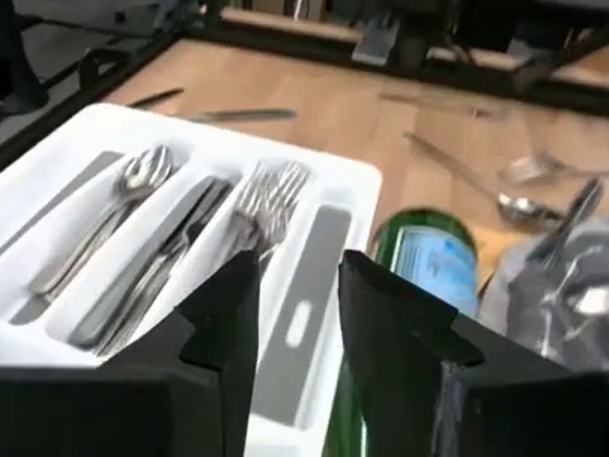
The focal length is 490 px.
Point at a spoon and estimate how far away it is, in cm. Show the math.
Position in the image: (148, 169)
Endpoints: (33, 292), (168, 148)
Span in pixels = √((168 - 33)² + (292 - 148)²) = 197 px
Physical span ≈ 17.8 cm
Distance = focal length · physical span / span in pixels = 490 · 17.8 / 197 = 44.3 cm
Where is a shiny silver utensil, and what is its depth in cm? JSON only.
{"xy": [530, 215], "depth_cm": 47.2}
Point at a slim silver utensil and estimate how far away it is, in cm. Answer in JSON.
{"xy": [496, 113], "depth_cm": 65.8}
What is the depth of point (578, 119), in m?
0.66
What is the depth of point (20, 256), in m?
0.36
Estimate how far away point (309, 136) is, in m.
0.59
